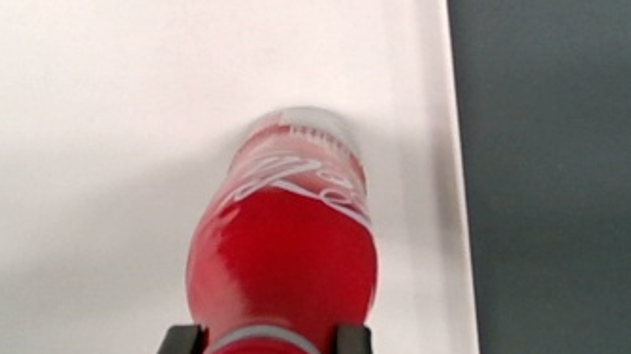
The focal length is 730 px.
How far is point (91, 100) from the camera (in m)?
0.301
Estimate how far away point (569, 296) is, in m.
0.320
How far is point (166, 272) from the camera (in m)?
0.317
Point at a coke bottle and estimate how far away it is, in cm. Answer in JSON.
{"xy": [281, 266], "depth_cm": 17.4}
